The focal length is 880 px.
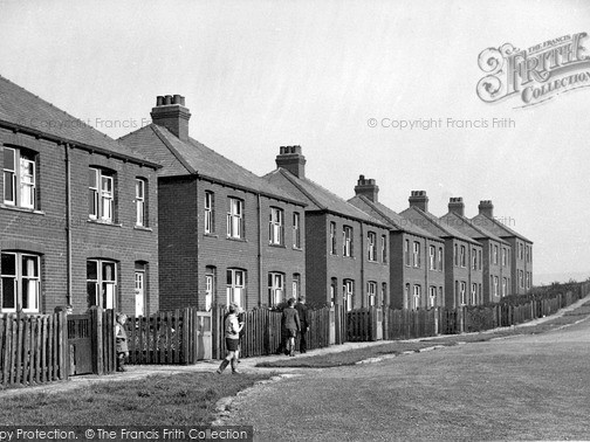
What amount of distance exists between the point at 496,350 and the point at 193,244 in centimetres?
1182

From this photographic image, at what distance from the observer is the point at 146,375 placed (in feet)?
61.1

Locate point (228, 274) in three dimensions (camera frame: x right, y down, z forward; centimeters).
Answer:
(-260, 209, 3460)

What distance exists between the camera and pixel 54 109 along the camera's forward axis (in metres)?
27.8

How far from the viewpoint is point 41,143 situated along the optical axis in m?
24.2

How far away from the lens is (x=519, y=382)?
51.3 feet

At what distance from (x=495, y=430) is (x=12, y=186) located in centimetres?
1635

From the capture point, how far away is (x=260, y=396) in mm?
14401

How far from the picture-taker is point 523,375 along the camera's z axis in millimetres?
16938

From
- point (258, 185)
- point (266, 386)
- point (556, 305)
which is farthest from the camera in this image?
point (556, 305)

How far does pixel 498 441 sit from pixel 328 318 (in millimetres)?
22863

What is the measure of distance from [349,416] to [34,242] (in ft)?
46.7

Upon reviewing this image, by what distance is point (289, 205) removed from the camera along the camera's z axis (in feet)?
132

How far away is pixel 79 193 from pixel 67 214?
967 mm

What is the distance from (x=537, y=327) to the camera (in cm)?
4595

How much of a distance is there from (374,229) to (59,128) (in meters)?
28.4

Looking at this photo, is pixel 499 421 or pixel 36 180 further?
pixel 36 180

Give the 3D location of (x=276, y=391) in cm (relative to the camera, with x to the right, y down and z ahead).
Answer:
(-32, 296, 1535)

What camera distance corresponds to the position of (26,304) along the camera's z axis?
23.5 meters

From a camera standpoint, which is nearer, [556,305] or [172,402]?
[172,402]

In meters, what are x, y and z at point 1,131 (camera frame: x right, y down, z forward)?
(-7.53, -2.30, 22.58)

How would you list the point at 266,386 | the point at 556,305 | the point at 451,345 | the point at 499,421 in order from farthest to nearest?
the point at 556,305 → the point at 451,345 → the point at 266,386 → the point at 499,421
